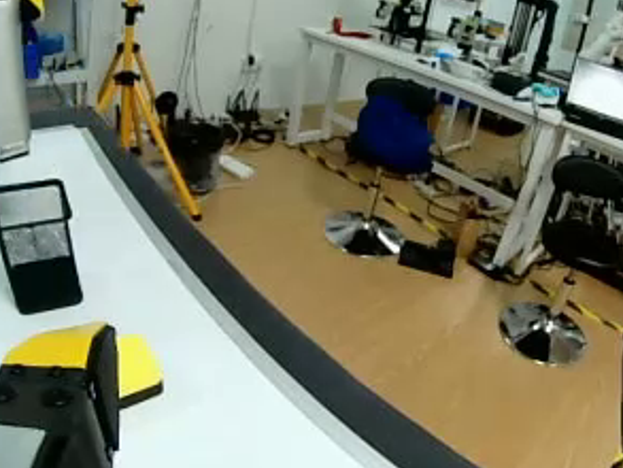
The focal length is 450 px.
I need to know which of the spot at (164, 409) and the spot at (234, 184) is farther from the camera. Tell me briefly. The farther one is the spot at (234, 184).
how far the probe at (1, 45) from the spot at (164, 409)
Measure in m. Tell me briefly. roughly 0.34 m
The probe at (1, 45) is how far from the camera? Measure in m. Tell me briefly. Maybe 0.31 m.
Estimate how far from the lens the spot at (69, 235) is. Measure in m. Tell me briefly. Approximately 0.35 m.
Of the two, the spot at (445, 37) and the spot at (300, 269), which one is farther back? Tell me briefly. The spot at (445, 37), it's more distant.
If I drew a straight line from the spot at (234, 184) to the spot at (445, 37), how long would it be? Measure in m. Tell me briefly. The distance is about 1.67 m.
